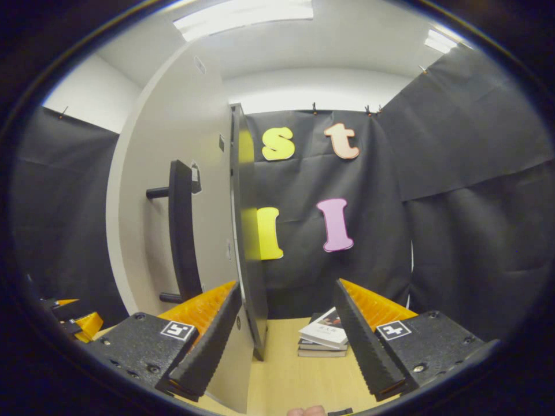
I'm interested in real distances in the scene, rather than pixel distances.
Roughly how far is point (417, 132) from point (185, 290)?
985 millimetres

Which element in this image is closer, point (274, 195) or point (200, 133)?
point (200, 133)

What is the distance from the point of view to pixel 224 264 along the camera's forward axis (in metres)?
0.34

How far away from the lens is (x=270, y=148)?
3.252ft

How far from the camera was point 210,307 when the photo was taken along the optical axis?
0.324ft

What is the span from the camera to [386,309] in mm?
81

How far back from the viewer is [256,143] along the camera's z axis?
1.00m

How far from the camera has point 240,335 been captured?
12.98 inches

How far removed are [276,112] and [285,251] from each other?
0.93 metres

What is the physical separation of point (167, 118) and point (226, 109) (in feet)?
1.04

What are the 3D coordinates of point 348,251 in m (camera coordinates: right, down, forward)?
(0.350, 0.245, 0.842)

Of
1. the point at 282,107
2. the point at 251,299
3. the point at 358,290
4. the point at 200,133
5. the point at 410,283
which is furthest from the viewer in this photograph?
the point at 282,107

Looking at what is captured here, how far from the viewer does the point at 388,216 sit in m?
0.80

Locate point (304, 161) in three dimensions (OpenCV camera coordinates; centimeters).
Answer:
(14.3, -28.4, 95.5)

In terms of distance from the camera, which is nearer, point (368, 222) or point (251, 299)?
point (251, 299)

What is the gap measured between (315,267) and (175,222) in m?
0.87

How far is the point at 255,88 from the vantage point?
1063 mm

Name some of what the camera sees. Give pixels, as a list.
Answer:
- door (169, 190)
- wooden table (291, 375)
